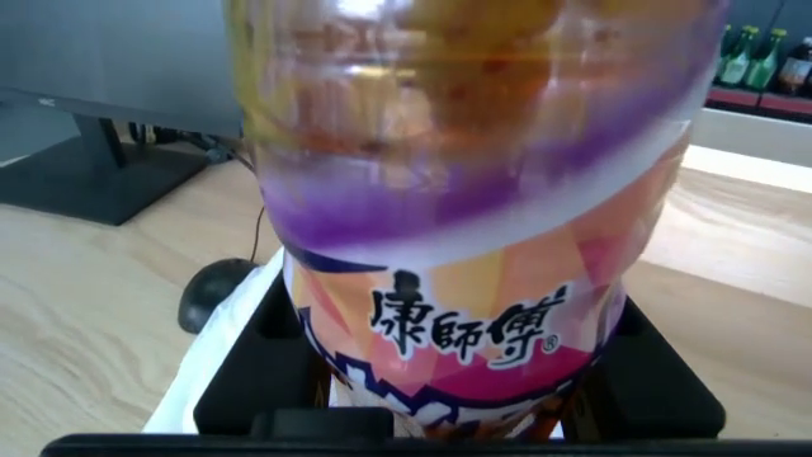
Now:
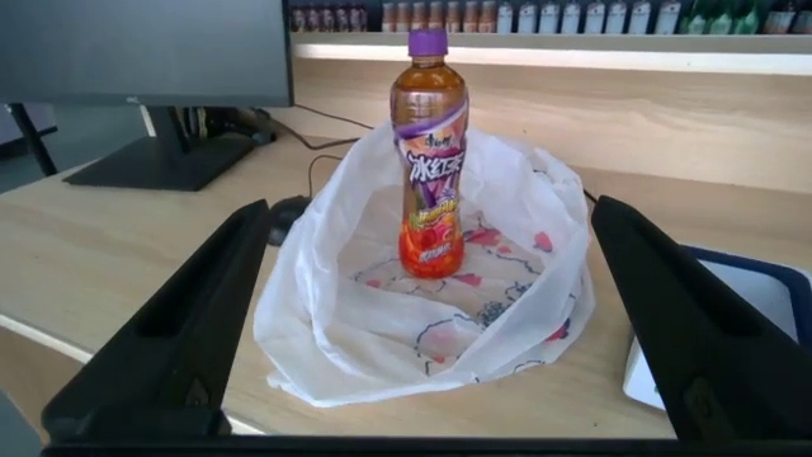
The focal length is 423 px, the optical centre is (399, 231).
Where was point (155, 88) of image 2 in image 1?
[73, 91]
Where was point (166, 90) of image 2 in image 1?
[89, 96]
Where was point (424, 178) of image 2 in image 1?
hidden
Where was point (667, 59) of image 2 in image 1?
[718, 156]
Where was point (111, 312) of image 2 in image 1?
out of view
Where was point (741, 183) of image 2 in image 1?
[772, 294]
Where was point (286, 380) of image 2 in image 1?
out of view
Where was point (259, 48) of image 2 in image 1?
[206, 62]
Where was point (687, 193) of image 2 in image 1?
[707, 300]
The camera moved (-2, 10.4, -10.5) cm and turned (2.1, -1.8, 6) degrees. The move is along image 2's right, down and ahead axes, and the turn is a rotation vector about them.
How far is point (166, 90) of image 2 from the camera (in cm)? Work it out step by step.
Match in image 1: (89, 96)
Lens distortion: small
Without the rotation = (89, 96) rotated by (-2.1, 1.8, -6) degrees = (101, 147)
Parallax in x = 101 − 166 = -65 px
Pixels from centre = 101 − 399 = -298 px
Depth = (focal length × move right − pixels from centre × move ahead) / parallax = (423 × (-2) − (-298) × (-10.5)) / (-65) = (-846 − 3129) / (-65) = -3975 / (-65) = 61.2 cm
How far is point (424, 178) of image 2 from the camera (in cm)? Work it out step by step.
Match in image 1: hidden, so can't triangulate
Estimated depth ≈ 35.7 cm
